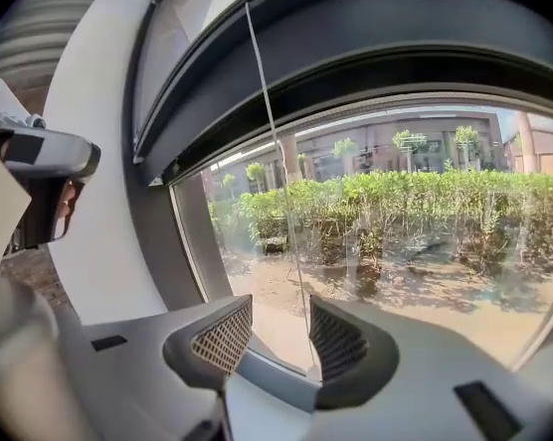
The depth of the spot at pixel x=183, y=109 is 14.2 cm.
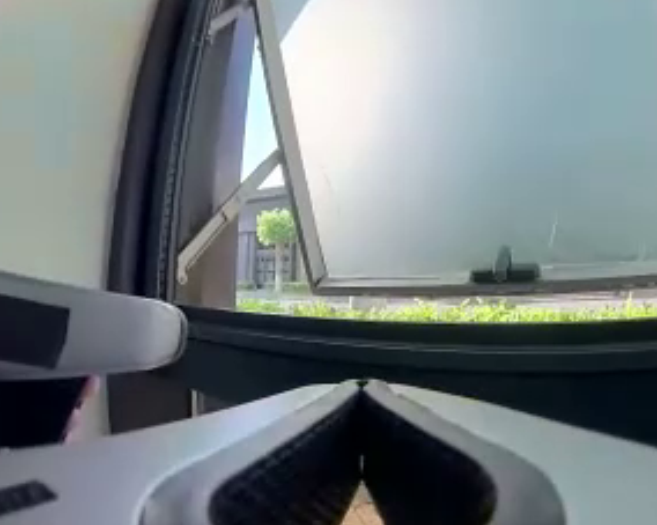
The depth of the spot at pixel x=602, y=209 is 45.6 cm.
